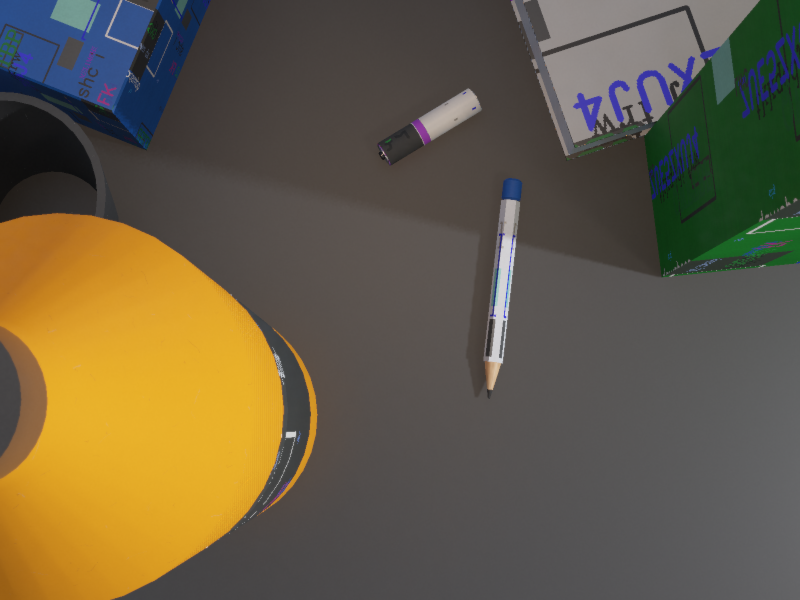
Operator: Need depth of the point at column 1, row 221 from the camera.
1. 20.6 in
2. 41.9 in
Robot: 1. 20.6 in
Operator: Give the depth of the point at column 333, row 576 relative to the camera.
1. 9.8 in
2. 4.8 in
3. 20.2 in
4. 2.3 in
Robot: 3. 20.2 in
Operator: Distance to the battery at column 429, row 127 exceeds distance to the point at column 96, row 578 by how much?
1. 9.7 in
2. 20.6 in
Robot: 1. 9.7 in
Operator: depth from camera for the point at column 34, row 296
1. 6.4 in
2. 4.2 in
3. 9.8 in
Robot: 3. 9.8 in
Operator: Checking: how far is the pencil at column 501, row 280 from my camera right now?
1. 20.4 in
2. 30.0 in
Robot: 1. 20.4 in
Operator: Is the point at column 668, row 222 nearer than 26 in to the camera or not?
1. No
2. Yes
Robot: 2. Yes
